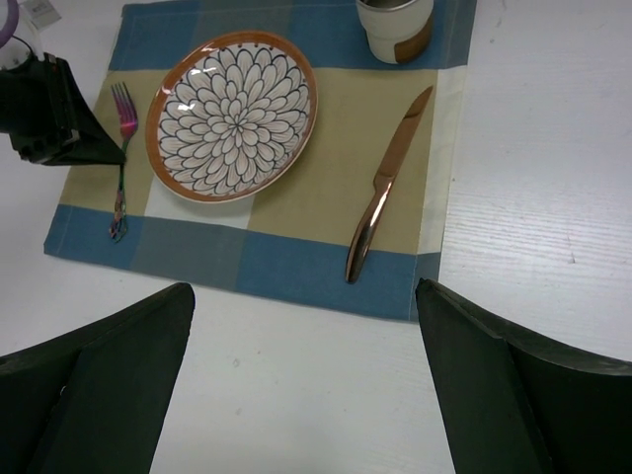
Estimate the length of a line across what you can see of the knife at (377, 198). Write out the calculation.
Physical size ≈ 20.2 cm
Endpoints: (345, 279), (419, 94)
Apparent size = √((419 - 345)² + (279 - 94)²) = 199 px
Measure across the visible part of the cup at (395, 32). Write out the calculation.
Physical size ≈ 6.5 cm
Endpoints: (366, 32), (431, 32)
Apparent size = 431 - 366 = 65 px
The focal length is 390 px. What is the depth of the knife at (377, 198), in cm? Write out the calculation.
Depth = focal length × physical size / apparent size = 390 × 20.2 / 199 = 39.6 cm
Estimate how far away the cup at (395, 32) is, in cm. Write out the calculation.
Depth = focal length × physical size / apparent size = 390 × 6.5 / 65 = 39.0 cm
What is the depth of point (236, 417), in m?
0.378
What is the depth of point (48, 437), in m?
0.070
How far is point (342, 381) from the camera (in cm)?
35.8
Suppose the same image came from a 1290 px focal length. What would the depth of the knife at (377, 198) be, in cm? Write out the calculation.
Depth = focal length × physical size / apparent size = 1290 × 20.2 / 199 = 130.9 cm
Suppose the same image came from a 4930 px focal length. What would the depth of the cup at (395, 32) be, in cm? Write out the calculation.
Depth = focal length × physical size / apparent size = 4930 × 6.5 / 65 = 493.0 cm
